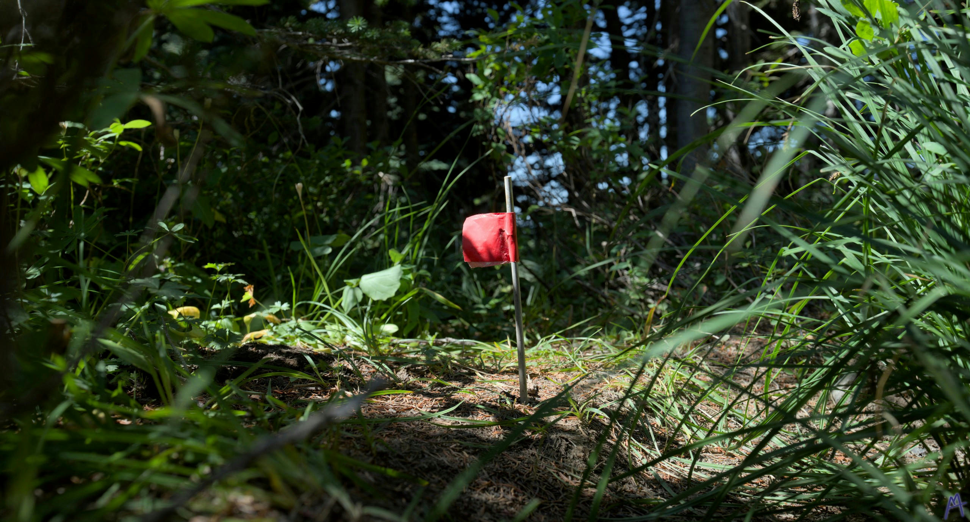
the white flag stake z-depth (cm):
113.2
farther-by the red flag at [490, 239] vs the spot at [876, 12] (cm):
29.4
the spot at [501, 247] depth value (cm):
112.9
